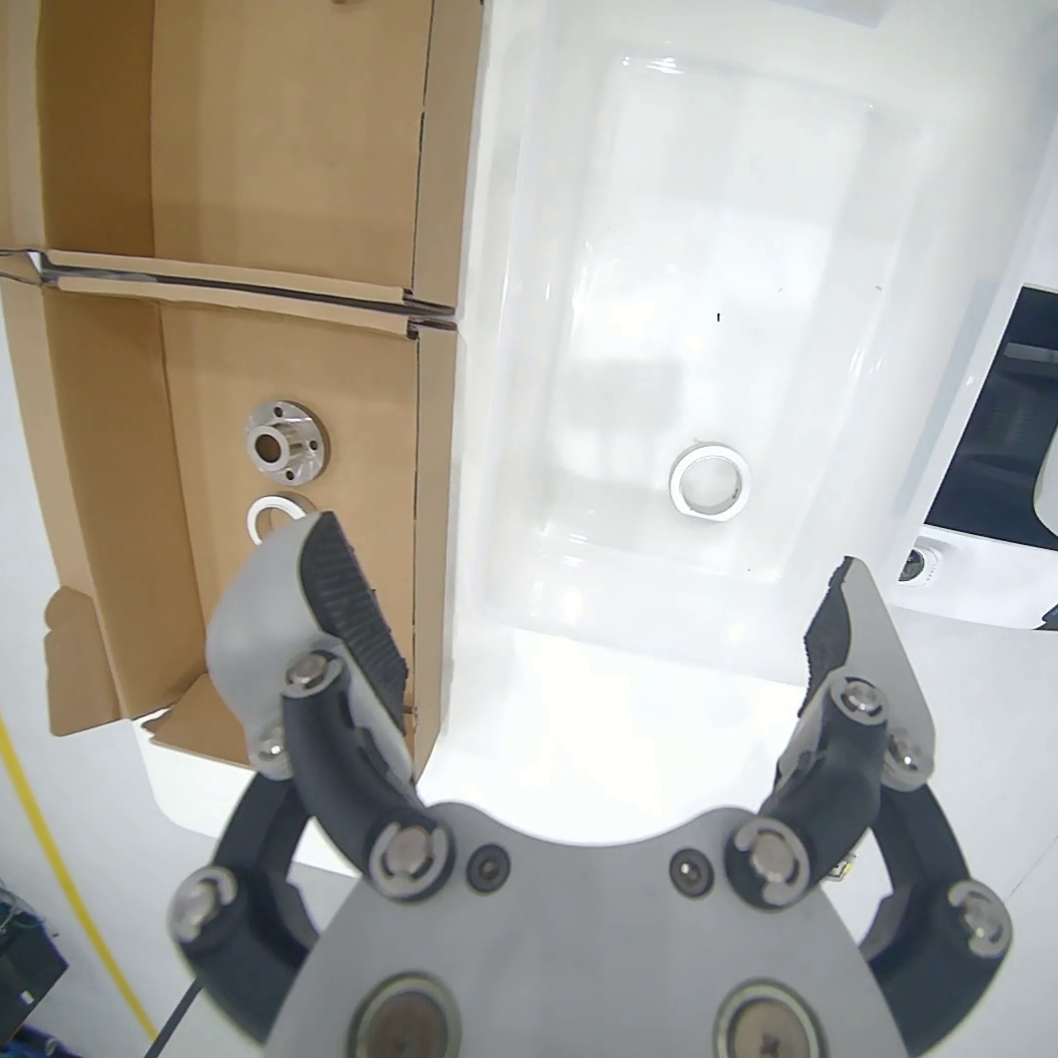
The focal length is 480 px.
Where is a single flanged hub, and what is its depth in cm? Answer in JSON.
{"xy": [288, 449], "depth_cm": 29.6}
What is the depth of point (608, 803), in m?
0.412
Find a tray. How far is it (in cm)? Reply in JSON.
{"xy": [967, 301], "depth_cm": 25.6}
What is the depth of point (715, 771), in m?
0.389
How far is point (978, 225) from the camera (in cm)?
24.1
